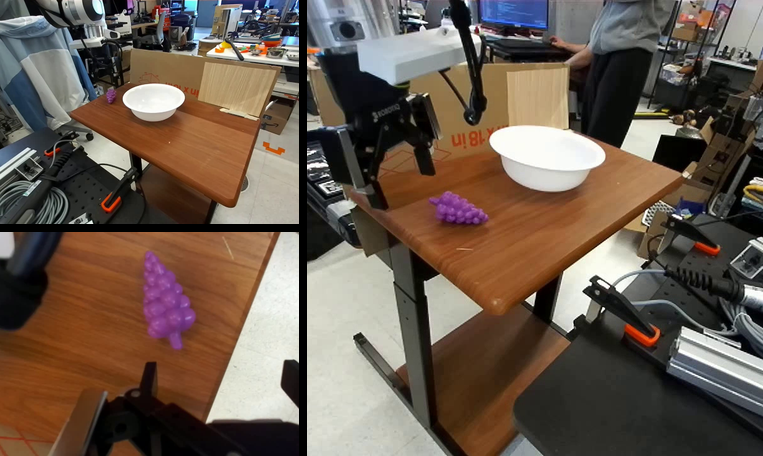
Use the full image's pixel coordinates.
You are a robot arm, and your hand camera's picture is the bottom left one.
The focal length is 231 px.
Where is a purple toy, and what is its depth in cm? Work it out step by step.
Pixel: (166, 298)
Opposite edges: (143, 300), (189, 300)
Span in the image = 189 - 143 = 46 px
Actual span ≈ 3.8 cm
Distance = focal length × actual span / span in the image = 231 × 3.8 / 46 = 19.1 cm
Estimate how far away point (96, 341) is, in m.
0.23
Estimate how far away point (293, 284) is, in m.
0.94
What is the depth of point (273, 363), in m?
1.01
